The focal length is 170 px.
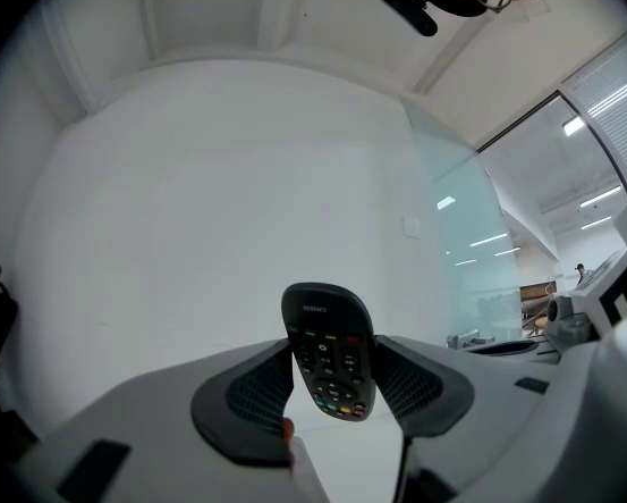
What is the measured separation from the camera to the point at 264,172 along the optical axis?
1.768 feet

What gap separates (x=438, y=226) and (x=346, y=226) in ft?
1.500

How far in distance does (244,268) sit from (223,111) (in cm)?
67.8

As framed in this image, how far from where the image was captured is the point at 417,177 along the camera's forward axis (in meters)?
0.688

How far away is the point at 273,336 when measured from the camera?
16.57 inches

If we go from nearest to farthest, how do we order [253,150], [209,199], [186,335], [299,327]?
[299,327] → [186,335] → [209,199] → [253,150]

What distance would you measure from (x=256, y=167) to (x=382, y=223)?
0.477 m

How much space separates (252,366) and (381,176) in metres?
0.744

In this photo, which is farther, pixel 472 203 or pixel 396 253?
pixel 472 203

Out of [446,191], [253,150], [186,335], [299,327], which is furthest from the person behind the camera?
[446,191]

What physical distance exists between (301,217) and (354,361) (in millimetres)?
470

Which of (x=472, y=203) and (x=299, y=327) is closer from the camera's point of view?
(x=299, y=327)

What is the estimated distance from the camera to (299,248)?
1.632 ft

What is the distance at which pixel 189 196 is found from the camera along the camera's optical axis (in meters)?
0.467

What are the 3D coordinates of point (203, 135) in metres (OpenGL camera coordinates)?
(-0.424, 0.436, -0.531)

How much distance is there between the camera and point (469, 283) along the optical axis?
0.574 meters

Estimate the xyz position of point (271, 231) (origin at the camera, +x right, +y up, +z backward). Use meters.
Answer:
(-0.122, 0.059, -0.493)

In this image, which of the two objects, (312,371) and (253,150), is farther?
(253,150)

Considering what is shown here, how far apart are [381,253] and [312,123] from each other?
620mm

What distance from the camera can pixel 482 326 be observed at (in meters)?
0.517

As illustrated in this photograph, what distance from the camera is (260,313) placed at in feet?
1.412

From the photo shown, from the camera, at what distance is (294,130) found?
0.615 metres

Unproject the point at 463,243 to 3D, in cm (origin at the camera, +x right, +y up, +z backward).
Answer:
(69.1, 4.2, -62.5)
